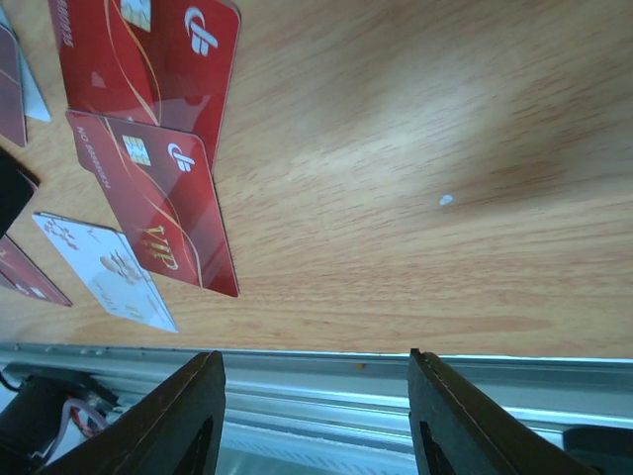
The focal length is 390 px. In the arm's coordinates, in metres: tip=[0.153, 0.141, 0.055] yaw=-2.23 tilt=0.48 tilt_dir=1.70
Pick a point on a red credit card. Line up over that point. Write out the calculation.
Red credit card: pixel (150, 168)
Where the gripper would land: (367, 239)
Error right in the image: about -0.080 m
Error up in the image: about 0.012 m
Image right, in the arm's axes = (cos(yaw), sin(yaw)) = (cos(-2.23), sin(-2.23)) = (-0.612, -0.790)
Image up, in the arm's axes = (-sin(yaw), cos(yaw)) = (0.790, -0.612)
Move = error right * image right + error up * image up = -0.080 * (-0.612, -0.790) + 0.012 * (0.790, -0.612) = (0.058, 0.056) m
New position = tip + move = (0.153, 0.141) + (0.058, 0.056) = (0.211, 0.197) m
Length of the move = sqrt(0.058^2 + 0.056^2) = 0.081 m
Already lined up (within 0.02 m)? 0.081 >= 0.02, so no
